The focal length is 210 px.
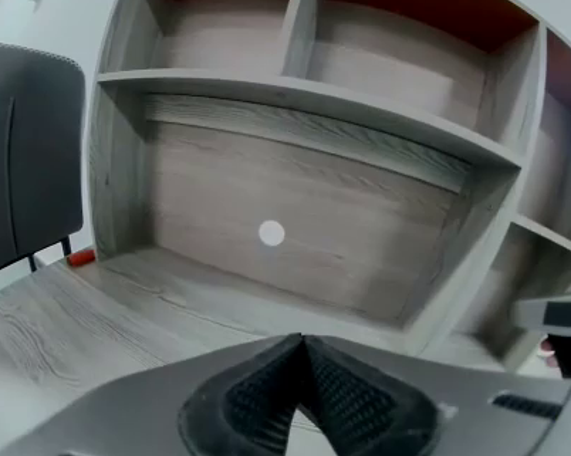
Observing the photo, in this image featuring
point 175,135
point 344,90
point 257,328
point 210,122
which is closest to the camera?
point 344,90

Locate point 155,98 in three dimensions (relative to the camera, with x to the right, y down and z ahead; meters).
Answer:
(-0.255, -0.251, 0.349)

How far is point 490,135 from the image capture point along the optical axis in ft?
0.738

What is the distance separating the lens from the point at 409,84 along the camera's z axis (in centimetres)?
27.3

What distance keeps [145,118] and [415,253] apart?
23.25 inches

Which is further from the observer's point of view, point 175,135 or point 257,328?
point 175,135

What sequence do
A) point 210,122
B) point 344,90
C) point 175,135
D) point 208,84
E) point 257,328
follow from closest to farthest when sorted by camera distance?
point 344,90
point 208,84
point 257,328
point 210,122
point 175,135

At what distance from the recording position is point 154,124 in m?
0.380

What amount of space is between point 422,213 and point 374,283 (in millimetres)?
158

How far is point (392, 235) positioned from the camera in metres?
0.350

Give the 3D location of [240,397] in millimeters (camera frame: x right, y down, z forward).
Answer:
(-15, 56, 60)

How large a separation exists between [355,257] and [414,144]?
217 millimetres

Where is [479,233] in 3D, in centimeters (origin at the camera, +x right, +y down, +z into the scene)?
(26.1, 0.7, 22.7)

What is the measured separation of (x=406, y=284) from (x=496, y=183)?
24.0 cm

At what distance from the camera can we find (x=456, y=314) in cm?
23.4

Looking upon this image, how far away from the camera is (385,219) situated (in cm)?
34.5

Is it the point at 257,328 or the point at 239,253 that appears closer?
the point at 257,328

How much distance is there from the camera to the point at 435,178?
296mm

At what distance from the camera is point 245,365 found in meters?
0.073

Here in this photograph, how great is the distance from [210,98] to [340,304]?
0.455m

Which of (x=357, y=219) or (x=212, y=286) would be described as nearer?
(x=357, y=219)

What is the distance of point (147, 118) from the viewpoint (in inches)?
14.66

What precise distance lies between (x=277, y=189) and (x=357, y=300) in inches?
10.48
